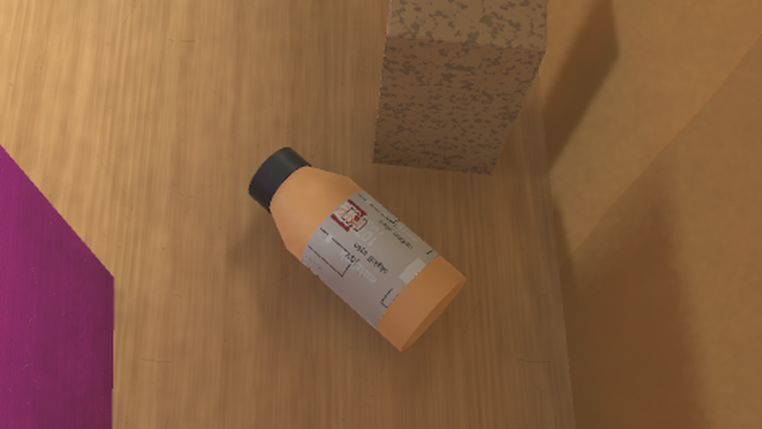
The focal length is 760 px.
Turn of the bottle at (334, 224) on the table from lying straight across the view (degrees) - 42 degrees
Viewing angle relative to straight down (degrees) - 23 degrees
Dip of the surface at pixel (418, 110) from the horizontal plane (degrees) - 90 degrees
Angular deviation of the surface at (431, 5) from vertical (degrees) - 90 degrees
